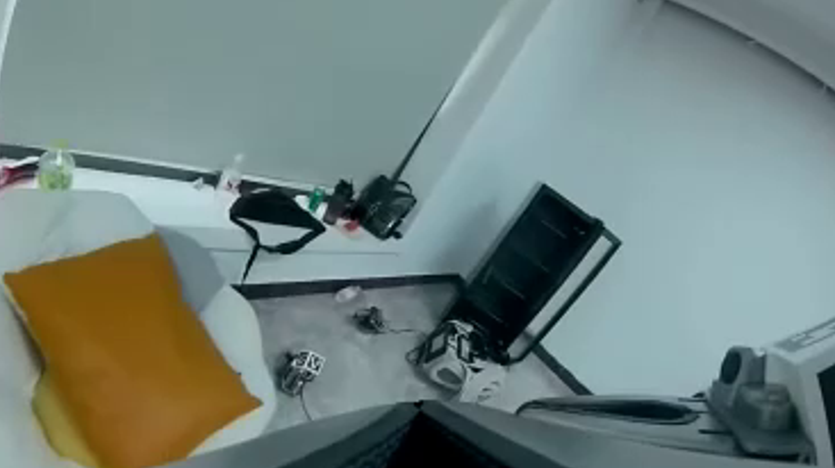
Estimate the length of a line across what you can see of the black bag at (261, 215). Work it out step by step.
True span ≈ 26.7 cm
Opposite edges: (250, 193), (282, 253)
Span in pixels = √((282 − 250)² + (253 − 193)²) = 68 px
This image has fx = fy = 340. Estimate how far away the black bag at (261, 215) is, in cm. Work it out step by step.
Distance = focal length × true span / span in pixels = 340 × 26.7 / 68 = 133.5 cm
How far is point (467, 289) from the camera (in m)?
2.059
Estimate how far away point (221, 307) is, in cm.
91.3
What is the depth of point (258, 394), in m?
0.802
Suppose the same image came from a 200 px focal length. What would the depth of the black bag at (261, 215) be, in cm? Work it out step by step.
Distance = focal length × true span / span in pixels = 200 × 26.7 / 68 = 78.5 cm
